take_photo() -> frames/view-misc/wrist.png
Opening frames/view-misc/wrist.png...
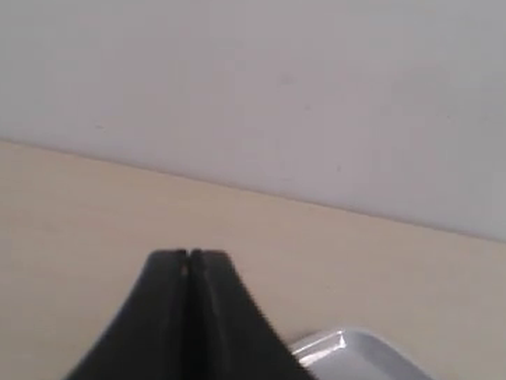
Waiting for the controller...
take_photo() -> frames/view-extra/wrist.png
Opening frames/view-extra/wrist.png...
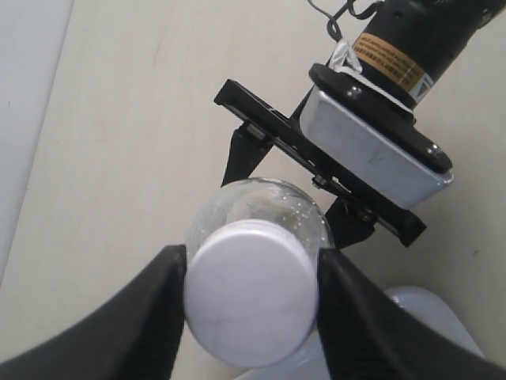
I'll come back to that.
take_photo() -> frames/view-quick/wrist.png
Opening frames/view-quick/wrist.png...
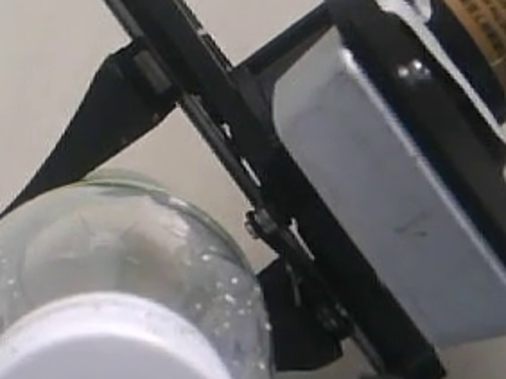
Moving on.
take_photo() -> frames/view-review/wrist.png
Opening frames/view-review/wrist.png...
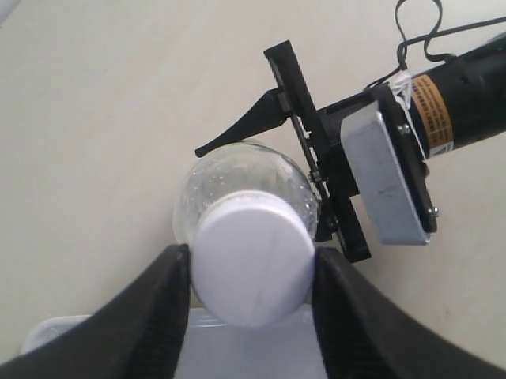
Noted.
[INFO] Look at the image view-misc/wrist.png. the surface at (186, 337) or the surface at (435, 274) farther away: The surface at (435, 274).
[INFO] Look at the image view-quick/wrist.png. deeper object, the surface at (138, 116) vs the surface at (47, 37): The surface at (47, 37).
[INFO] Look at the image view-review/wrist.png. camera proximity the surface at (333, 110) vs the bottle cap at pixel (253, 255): The bottle cap at pixel (253, 255).
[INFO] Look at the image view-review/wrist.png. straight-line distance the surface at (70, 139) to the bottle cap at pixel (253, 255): 290 millimeters.
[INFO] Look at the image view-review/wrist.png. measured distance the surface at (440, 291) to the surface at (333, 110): 180 millimeters.
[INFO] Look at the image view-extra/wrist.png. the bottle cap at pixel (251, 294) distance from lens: 104 millimeters.
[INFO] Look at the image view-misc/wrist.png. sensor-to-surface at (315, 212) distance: 721 millimeters.
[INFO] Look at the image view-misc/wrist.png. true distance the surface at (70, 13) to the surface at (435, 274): 418 millimeters.
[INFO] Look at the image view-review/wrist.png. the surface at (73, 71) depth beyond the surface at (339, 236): 76 millimeters.
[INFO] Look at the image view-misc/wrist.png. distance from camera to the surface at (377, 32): 648 millimeters.
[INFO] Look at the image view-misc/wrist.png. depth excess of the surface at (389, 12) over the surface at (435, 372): 98 millimeters.
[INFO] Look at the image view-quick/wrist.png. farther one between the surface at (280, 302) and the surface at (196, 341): The surface at (280, 302).
